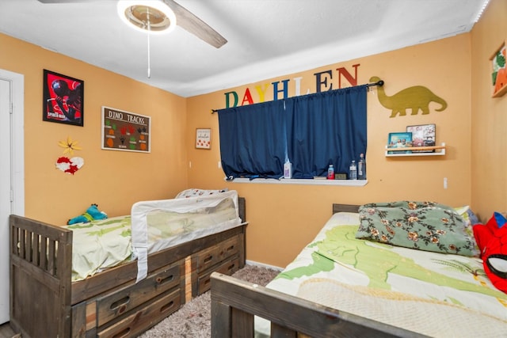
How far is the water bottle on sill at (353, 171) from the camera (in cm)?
238.3
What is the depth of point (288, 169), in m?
2.725
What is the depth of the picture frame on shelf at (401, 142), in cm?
213.3
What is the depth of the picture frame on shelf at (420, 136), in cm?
205.7
